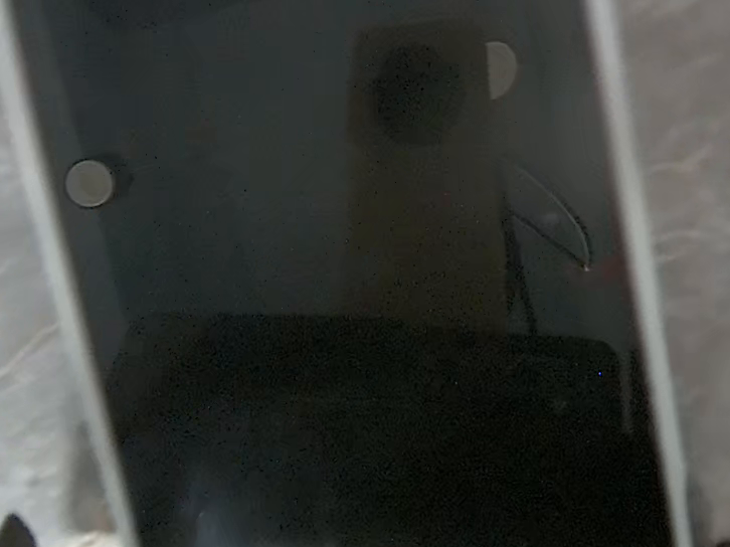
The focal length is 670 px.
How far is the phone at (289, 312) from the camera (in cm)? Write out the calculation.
Physical span ≈ 8.4 cm
Edges: (71, 348), (650, 255)
Span in the image = √((650 - 71)² + (348 - 255)²) = 586 px
Depth = focal length × physical span / span in the image = 670 × 8.4 / 586 = 9.6 cm
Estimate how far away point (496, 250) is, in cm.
9.3
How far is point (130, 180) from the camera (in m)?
0.096
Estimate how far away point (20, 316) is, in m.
0.100
